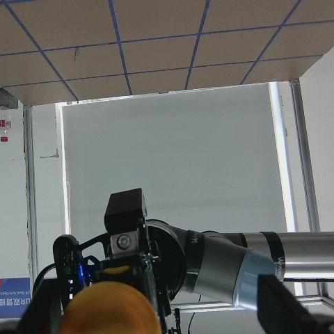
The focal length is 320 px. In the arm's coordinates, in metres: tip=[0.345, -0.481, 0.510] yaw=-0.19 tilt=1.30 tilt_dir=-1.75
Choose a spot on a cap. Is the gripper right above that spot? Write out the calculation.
Cap: pixel (111, 306)
Spot straight below the gripper: (157, 284)
Offset right in the picture: about -0.021 m
Offset up in the picture: about 0.020 m (measured in the arm's xy plane; from this camera angle, the point appears below the landing spot)
Picture right, in the arm's axes = (cos(yaw), sin(yaw)) = (cos(-0.19), sin(-0.19)) = (0.982, -0.189)
Picture up, in the arm's axes = (-sin(yaw), cos(yaw)) = (0.189, 0.982)
Move = offset right * picture right + offset up * picture up = -0.021 * (0.982, -0.189) + 0.020 * (0.189, 0.982) = (-0.017, 0.024) m
New position = tip + move = (0.345, -0.481) + (-0.017, 0.024) = (0.328, -0.457) m
Distance to move = sqrt((-0.017)^2 + 0.024^2) = 0.029 m
Lined up (within 0.02 m)? 0.029 >= 0.02, so no
